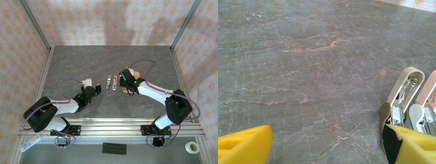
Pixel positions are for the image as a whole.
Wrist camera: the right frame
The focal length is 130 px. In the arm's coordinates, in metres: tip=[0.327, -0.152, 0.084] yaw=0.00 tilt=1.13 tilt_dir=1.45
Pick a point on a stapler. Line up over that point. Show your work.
Stapler: pixel (426, 99)
Spot straight below the gripper: (311, 152)
Error right in the image ≈ 0.149 m
Error up in the image ≈ 0.065 m
Image right, in the arm's axes = (cos(yaw), sin(yaw)) = (cos(0.00), sin(0.00)) = (1.000, 0.000)
Image up, in the arm's axes = (-sin(yaw), cos(yaw)) = (0.000, 1.000)
Move = error right * image right + error up * image up = 0.149 * (1.000, 0.000) + 0.065 * (0.000, 1.000) = (0.149, 0.065) m
New position = tip + move = (0.327, -0.152) + (0.149, 0.065) = (0.476, -0.087) m
Length of the move = sqrt(0.149^2 + 0.065^2) = 0.163 m
Already lined up (within 0.02 m)? 0.163 >= 0.02, so no
